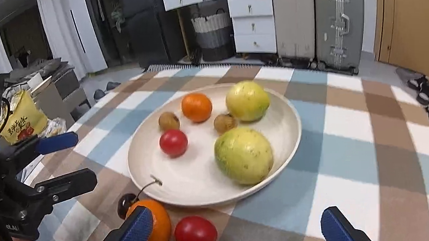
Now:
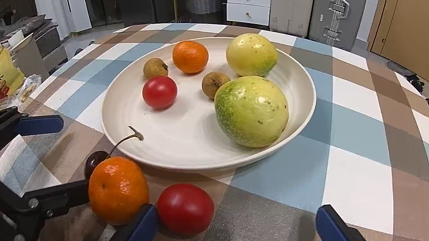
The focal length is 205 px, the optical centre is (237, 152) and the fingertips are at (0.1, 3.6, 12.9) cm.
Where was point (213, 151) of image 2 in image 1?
[216, 189]
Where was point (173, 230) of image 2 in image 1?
out of view
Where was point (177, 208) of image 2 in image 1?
[188, 234]
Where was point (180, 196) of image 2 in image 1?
[191, 225]
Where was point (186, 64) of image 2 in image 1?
[193, 115]
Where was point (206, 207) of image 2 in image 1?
[211, 233]
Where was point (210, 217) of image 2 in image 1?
[214, 240]
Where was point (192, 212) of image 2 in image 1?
[199, 237]
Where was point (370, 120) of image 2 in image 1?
[360, 143]
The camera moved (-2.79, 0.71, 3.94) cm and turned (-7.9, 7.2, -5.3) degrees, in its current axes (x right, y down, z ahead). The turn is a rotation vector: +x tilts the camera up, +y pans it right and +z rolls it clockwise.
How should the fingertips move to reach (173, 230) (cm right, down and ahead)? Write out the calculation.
In image 1: out of view, so can't triangulate
Depth by eye: about 11.4 cm
Right of the camera: about -3.9 cm
Down from the camera: about 4.8 cm
Offset = (right, down, depth) - fingertips = (-3.9, 4.8, 11.4) - (0.1, 3.6, 12.9) = (-4.0, 1.2, -1.5) cm
Would closing now pinch that exact spot? maybe
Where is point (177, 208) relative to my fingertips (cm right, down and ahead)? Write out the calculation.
In image 1: (188, 234)
Lens distortion: too large to triangulate
Depth by eye: about 11.0 cm
Right of the camera: about -3.4 cm
Down from the camera: about 3.2 cm
Offset = (right, down, depth) - fingertips = (-3.4, 3.2, 11.0) - (0.1, 3.6, 12.9) = (-3.5, -0.4, -1.9) cm
Would closing now pinch that exact spot? maybe
